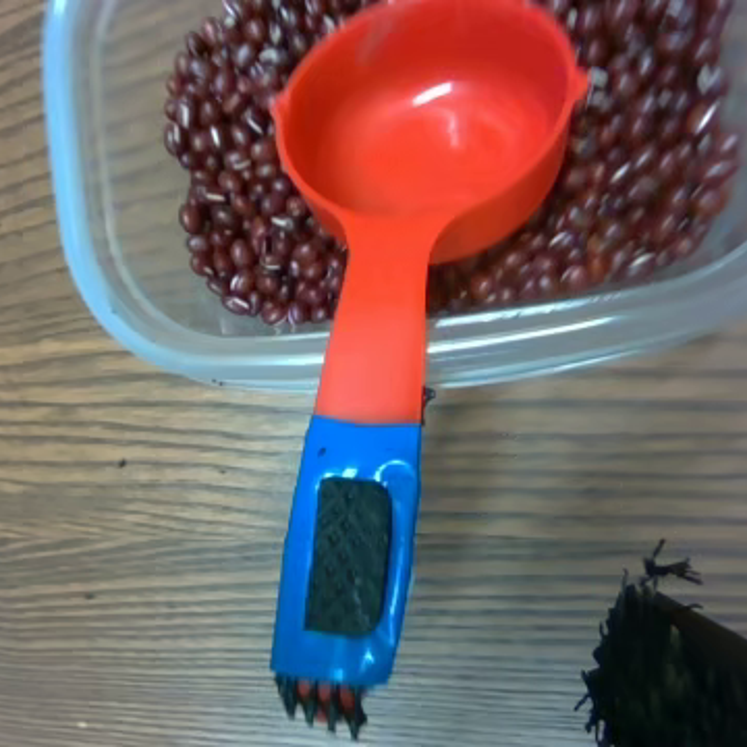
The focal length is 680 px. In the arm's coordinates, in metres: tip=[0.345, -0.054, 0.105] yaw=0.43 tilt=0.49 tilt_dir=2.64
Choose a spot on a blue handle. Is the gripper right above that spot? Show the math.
Blue handle: pixel (355, 453)
Going straight down, the gripper lands at: (322, 568)
Offset right in the image ~ 0.003 m
Offset up in the image ~ 0.019 m
Image right, in the arm's axes = (cos(yaw), sin(yaw)) = (cos(0.43), sin(0.43)) = (0.909, 0.417)
Image up, in the arm's axes = (-sin(yaw), cos(yaw)) = (-0.417, 0.909)
Move = offset right * image right + offset up * image up = 0.003 * (0.909, 0.417) + 0.019 * (-0.417, 0.909) = (-0.005, 0.019) m
New position = tip + move = (0.345, -0.054) + (-0.005, 0.019) = (0.340, -0.035) m
Length of the move = sqrt((-0.005)**2 + 0.019**2) = 0.01965 m
Lined up (within 0.02 m)? 0.01965 < 0.02, so yes
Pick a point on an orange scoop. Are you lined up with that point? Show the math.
Orange scoop: pixel (428, 100)
Going straight down, the gripper lands at: (322, 568)
Offset right in the image ~ 0.010 m
Offset up in the image ~ 0.100 m
Image right, in the arm's axes = (cos(yaw), sin(yaw)) = (cos(0.43), sin(0.43)) = (0.909, 0.417)
Image up, in the arm's axes = (-sin(yaw), cos(yaw)) = (-0.417, 0.909)
Move = offset right * image right + offset up * image up = 0.010 * (0.909, 0.417) + 0.100 * (-0.417, 0.909) = (-0.033, 0.095) m
New position = tip + move = (0.345, -0.054) + (-0.033, 0.095) = (0.312, 0.041) m
Length of the move = sqrt((-0.033)**2 + 0.095**2) = 0.101 m
Lined up (within 0.02 m)? 0.101 >= 0.02, so no
